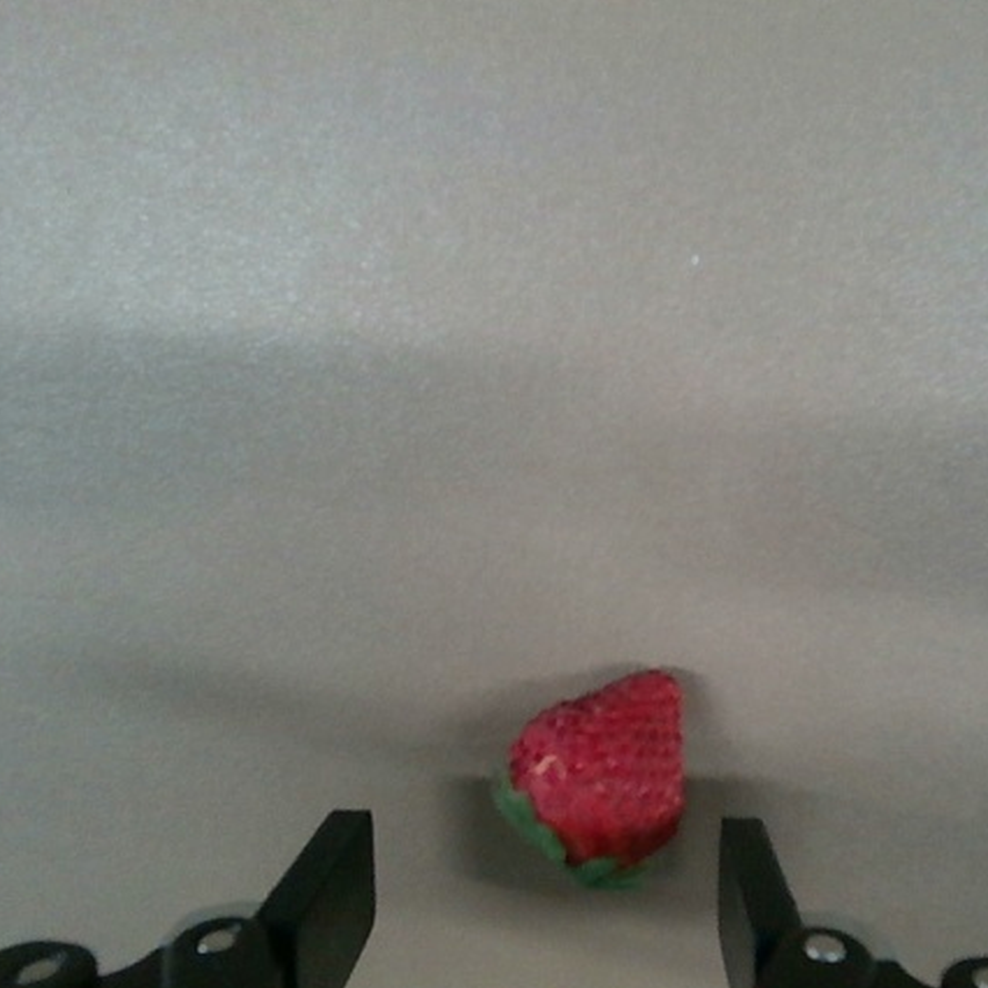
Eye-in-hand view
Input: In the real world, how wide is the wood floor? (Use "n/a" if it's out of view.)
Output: n/a
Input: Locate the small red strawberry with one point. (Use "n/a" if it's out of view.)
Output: [601, 771]
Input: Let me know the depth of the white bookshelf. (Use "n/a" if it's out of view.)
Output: n/a
